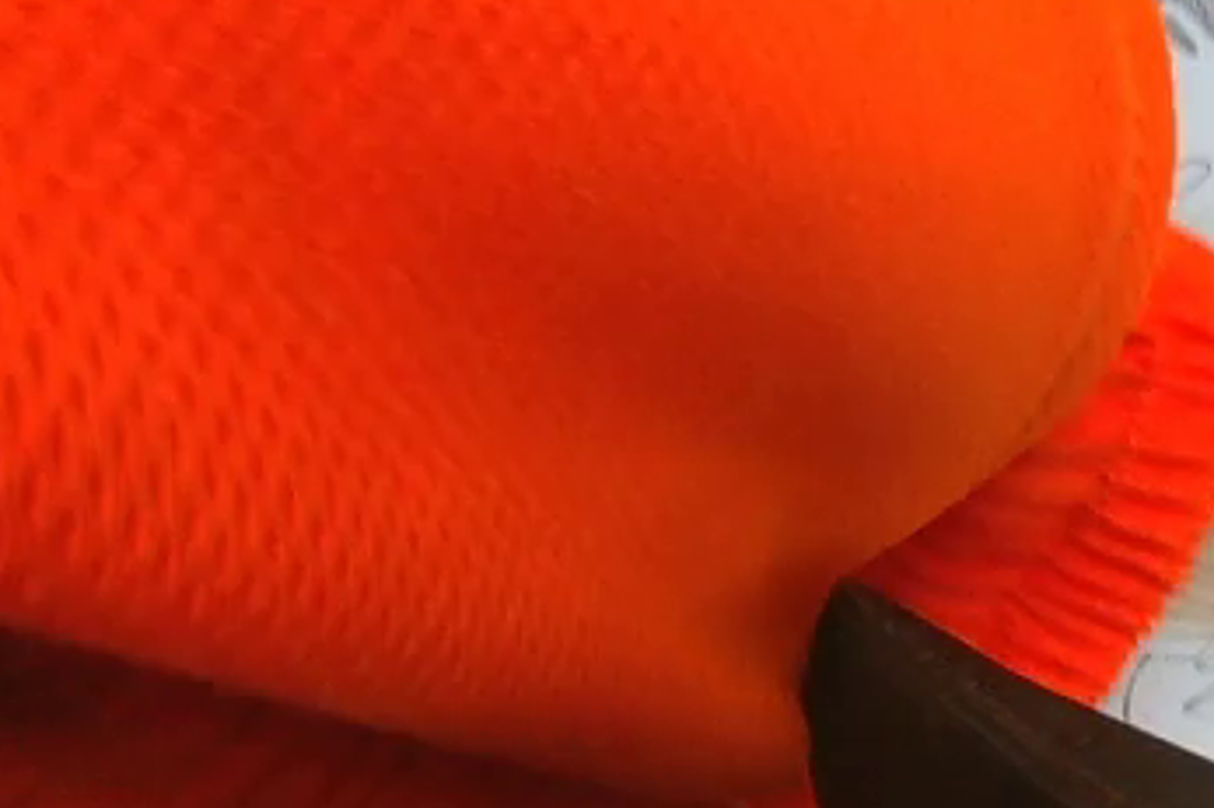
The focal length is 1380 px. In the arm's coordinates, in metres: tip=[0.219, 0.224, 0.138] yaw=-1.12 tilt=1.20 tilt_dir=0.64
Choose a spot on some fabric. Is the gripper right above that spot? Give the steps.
Fabric: pixel (239, 187)
Going straight down, the gripper lands at: (425, 608)
Offset right in the picture ≈ 0.024 m, ignoring height (the point only appears left of the landing spot because of the viewpoint)
Offset up in the picture ≈ 0.012 m
Picture right, in the arm's axes = (cos(yaw), sin(yaw)) = (cos(-1.12), sin(-1.12)) = (0.436, -0.900)
Picture up, in the arm's axes = (-sin(yaw), cos(yaw)) = (0.900, 0.436)
Move = offset right × picture right + offset up × picture up = 0.024 × (0.436, -0.900) + 0.012 × (0.900, 0.436) = (0.021, -0.016) m
New position = tip + move = (0.219, 0.224) + (0.021, -0.016) = (0.240, 0.208) m
Length of the move = √(0.021² + (-0.016)²) = 0.026 m
Lined up (within 0.02 m)? 0.026 ≥ 0.02, so no
